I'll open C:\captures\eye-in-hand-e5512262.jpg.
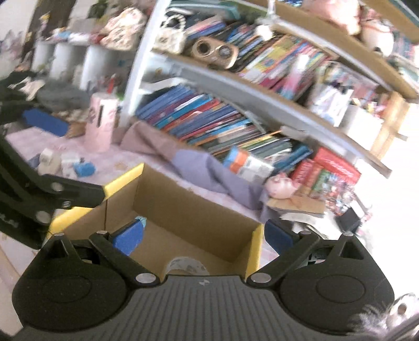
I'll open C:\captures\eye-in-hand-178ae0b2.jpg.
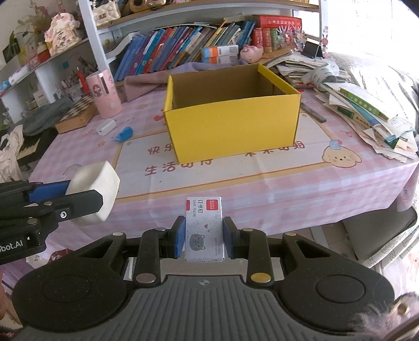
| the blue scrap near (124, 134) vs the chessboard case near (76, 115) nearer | blue scrap |
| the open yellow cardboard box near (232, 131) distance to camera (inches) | 13.1 |
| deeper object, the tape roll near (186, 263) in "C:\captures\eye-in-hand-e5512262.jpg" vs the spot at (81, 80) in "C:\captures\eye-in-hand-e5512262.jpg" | spot at (81, 80) in "C:\captures\eye-in-hand-e5512262.jpg" |
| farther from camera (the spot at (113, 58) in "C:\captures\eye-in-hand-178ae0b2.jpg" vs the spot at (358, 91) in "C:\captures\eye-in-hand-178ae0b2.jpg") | spot at (113, 58) in "C:\captures\eye-in-hand-178ae0b2.jpg" |
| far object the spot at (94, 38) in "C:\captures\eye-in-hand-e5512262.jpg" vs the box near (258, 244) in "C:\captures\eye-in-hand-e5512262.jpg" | spot at (94, 38) in "C:\captures\eye-in-hand-e5512262.jpg" |
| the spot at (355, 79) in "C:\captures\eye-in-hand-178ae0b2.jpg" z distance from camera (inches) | 27.6 |
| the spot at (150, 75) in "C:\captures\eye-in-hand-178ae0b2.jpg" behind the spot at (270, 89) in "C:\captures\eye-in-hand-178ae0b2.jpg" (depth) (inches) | 9.5 |
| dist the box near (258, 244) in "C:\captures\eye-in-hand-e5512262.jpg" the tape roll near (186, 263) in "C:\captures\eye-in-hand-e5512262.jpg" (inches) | 4.7 |
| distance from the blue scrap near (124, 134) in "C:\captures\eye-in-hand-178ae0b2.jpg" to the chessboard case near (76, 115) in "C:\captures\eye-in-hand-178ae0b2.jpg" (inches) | 11.5 |
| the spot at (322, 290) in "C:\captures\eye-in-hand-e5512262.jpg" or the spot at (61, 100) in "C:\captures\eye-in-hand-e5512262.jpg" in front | spot at (322, 290) in "C:\captures\eye-in-hand-e5512262.jpg" |
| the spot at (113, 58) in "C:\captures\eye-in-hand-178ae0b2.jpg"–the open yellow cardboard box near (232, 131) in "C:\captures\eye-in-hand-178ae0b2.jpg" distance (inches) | 28.1 |
